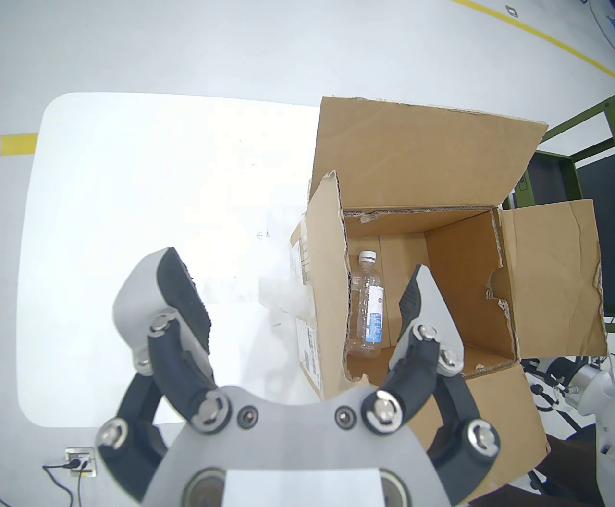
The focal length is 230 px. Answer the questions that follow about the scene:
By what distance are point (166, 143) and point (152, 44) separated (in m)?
1.13

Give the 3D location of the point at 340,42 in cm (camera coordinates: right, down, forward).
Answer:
(23.7, -122.8, 125.6)

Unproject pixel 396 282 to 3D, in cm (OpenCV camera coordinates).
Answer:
(19.6, 5.4, 46.2)

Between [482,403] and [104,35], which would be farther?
[104,35]

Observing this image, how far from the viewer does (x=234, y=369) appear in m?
0.39

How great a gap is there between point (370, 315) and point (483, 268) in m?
0.20

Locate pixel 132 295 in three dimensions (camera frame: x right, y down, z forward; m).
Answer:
(-0.062, 0.015, 0.083)

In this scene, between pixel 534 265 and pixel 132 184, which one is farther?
pixel 132 184

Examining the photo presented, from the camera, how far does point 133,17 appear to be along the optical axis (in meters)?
1.02

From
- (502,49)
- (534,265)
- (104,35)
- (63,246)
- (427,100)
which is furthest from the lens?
(502,49)

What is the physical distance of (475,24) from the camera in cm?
156.9

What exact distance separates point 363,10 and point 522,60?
1.48m

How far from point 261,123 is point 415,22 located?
184.1 cm

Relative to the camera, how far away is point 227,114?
44.2 cm

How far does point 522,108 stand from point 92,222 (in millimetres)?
2545

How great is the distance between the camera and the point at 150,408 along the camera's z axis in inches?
3.12

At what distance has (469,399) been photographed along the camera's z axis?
7.1 cm

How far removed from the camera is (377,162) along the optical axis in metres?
0.26

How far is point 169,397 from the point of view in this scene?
68 mm

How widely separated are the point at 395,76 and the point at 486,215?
1416 millimetres

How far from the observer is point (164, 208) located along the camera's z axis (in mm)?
400

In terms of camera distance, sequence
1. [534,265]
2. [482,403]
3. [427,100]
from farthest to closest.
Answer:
1. [427,100]
2. [534,265]
3. [482,403]
